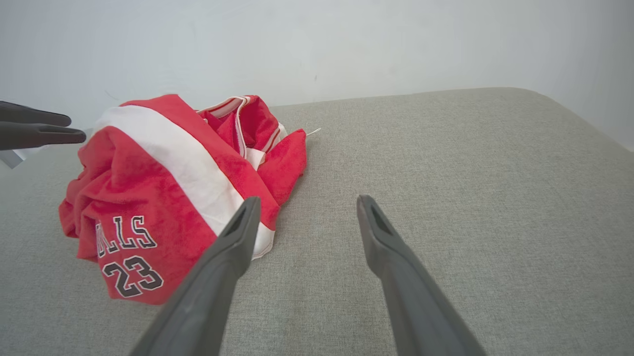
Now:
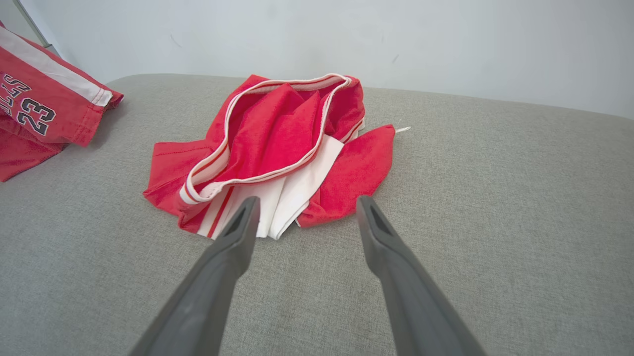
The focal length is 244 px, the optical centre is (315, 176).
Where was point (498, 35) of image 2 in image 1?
[392, 42]
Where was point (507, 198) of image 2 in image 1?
[404, 167]
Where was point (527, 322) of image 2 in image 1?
[426, 256]
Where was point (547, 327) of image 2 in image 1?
[442, 256]
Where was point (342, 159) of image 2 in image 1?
[265, 165]
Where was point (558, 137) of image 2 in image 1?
[446, 113]
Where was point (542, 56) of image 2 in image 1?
[432, 52]
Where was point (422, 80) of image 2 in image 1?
[343, 90]
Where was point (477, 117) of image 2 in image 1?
[381, 111]
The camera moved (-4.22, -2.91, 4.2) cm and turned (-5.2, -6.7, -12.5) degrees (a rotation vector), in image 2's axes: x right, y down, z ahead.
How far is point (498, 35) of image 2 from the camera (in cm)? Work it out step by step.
Match in image 1: (392, 42)
Lens distortion: too large to triangulate
Depth ≈ 42.4 cm
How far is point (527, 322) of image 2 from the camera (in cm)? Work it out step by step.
Match in image 1: (426, 256)
Lens distortion: too large to triangulate
Depth ≈ 15.9 cm
